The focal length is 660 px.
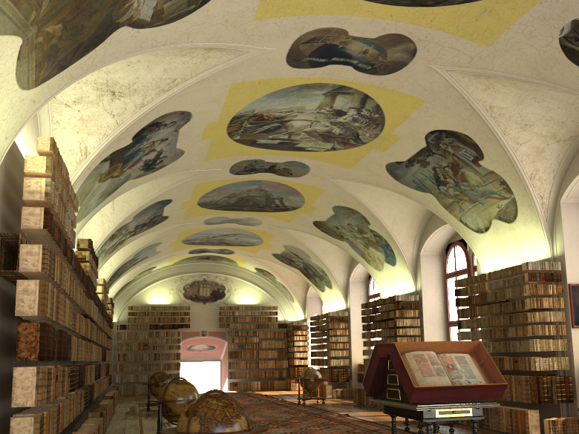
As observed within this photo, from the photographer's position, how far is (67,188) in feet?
35.8

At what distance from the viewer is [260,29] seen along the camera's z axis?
11.2 m

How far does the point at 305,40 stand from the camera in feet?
39.3

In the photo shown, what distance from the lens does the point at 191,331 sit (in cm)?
3777

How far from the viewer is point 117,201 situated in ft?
64.9

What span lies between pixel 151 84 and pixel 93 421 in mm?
7732

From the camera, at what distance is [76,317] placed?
13106 millimetres

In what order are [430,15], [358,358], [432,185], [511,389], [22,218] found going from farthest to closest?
[358,358]
[432,185]
[511,389]
[430,15]
[22,218]

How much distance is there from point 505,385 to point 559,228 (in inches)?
322

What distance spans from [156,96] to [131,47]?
2.75 meters

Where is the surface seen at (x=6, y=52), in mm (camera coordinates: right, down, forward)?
(-2913, -1692, 6971)

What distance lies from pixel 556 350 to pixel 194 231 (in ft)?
58.8

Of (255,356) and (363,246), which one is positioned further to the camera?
(255,356)

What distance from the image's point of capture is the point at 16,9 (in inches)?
261

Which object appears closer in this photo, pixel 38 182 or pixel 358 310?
pixel 38 182

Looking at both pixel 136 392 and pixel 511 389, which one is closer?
pixel 511 389

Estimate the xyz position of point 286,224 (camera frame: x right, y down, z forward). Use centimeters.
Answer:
(-13, 31, 2704)

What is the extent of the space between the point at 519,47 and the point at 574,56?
0.93 meters

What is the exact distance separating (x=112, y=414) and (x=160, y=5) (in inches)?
686

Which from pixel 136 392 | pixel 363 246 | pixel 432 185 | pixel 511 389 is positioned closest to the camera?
pixel 511 389

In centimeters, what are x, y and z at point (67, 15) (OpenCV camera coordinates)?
(-251, -228, 767)

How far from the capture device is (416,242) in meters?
22.6

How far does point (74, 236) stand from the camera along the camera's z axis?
12279 mm
